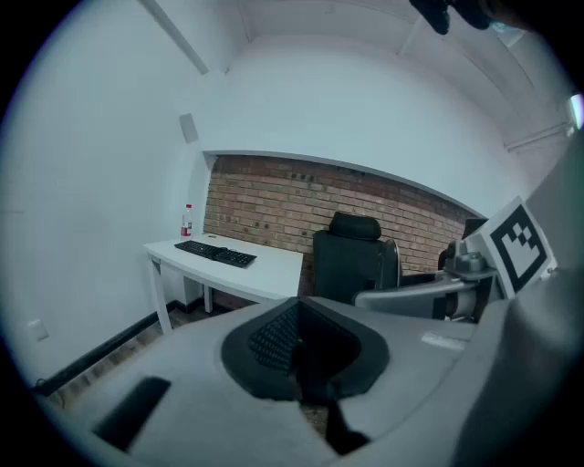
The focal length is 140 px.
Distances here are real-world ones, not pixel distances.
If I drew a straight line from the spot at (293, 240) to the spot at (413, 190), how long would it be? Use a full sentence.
The 3D distance between the spot at (293, 240) and the spot at (413, 190) comes to 42.2 in.
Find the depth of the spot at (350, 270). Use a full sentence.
The range from the camera to the spot at (350, 270) is 30.9 in.
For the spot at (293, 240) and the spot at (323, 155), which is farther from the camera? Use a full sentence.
Of the spot at (293, 240) and the spot at (323, 155), the one sitting further away is the spot at (293, 240).
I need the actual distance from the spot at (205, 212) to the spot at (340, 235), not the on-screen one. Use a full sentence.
Between the spot at (205, 212) and the spot at (340, 235), the distance is 43.6 in.
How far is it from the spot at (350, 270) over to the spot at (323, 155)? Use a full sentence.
The straight-line distance between the spot at (350, 270) and the spot at (323, 155) is 29.1 in.
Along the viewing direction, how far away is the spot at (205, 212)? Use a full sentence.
The image puts the spot at (205, 212) at a depth of 42.3 in.
